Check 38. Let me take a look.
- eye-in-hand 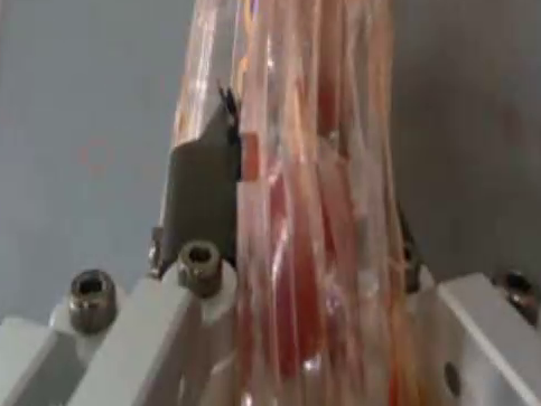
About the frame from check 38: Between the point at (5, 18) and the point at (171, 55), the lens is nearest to the point at (171, 55).
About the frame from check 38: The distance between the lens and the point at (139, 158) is eighteen centimetres.
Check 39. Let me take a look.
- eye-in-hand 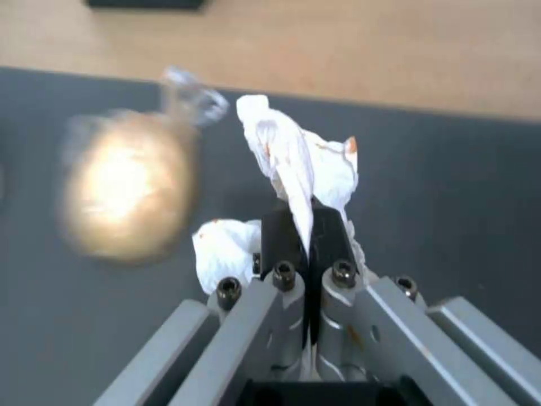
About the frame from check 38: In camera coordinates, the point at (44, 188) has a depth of twenty centimetres.
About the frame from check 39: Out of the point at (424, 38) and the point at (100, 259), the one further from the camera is the point at (424, 38).
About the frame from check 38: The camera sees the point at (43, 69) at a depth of twenty-one centimetres.
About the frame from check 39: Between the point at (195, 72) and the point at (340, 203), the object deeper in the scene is the point at (195, 72).
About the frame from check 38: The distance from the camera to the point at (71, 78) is twenty centimetres.
